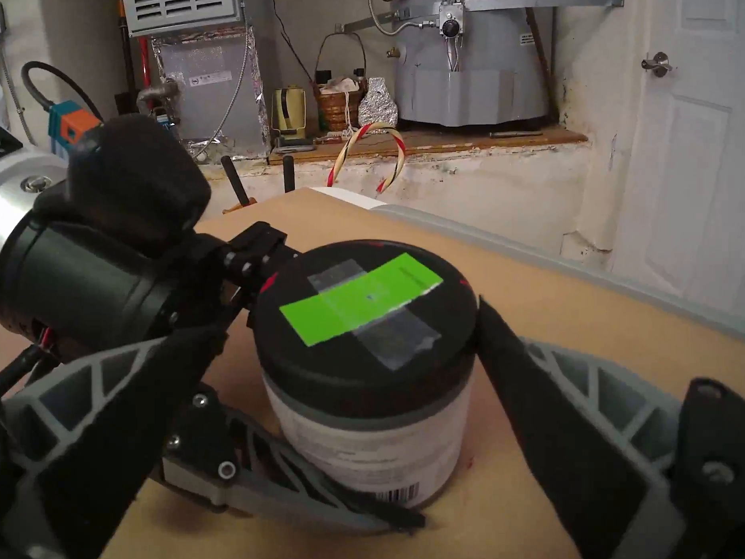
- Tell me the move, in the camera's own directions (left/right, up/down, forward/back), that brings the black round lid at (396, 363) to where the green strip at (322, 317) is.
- 20 mm to the left, 9 mm up, 17 mm forward
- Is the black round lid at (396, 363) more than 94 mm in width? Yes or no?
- No
